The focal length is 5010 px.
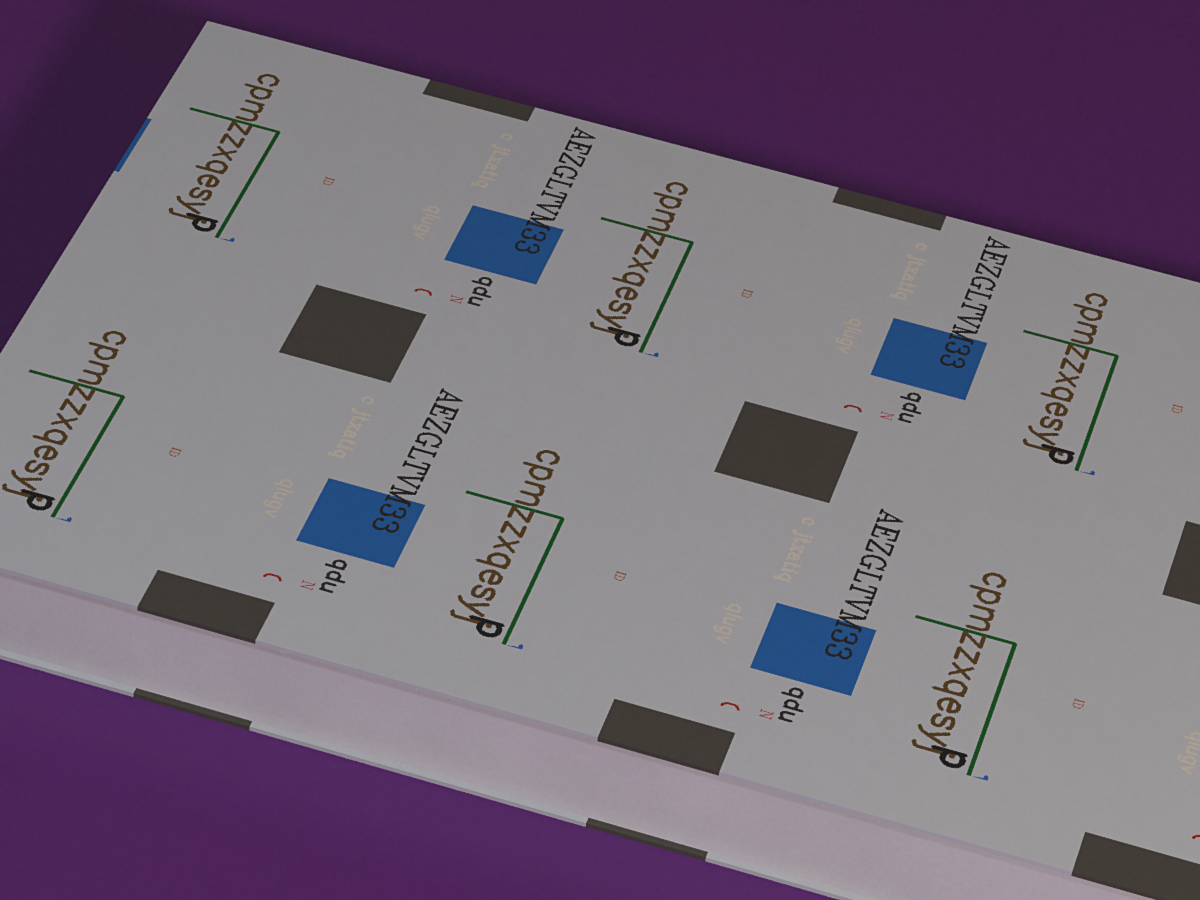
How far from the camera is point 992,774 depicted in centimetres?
89.7

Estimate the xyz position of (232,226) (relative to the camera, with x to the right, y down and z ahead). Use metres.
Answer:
(-0.073, -0.044, 0.991)

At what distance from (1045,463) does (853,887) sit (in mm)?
104

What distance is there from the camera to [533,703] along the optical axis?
89.9 centimetres

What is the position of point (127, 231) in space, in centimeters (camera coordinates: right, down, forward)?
(-9.3, -4.3, 98.6)

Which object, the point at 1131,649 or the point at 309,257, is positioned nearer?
the point at 1131,649

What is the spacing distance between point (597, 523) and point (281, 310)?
0.270 ft

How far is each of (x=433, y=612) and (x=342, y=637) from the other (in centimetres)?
1.8

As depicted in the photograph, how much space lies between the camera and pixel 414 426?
95.2 cm

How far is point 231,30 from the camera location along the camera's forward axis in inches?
40.85

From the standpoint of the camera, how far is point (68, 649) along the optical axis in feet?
3.028

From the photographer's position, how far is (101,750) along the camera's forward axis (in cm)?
91.3

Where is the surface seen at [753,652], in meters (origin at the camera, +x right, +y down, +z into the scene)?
(0.028, 0.037, 0.915)

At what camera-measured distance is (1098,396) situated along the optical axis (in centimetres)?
97.7

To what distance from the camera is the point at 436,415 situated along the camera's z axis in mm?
955

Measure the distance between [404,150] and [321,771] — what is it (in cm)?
15.6

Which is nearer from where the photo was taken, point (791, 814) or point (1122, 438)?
point (791, 814)

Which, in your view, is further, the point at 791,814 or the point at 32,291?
the point at 32,291

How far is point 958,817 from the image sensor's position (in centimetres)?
88.8

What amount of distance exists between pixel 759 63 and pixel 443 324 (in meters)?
0.141

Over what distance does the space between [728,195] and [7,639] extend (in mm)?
183
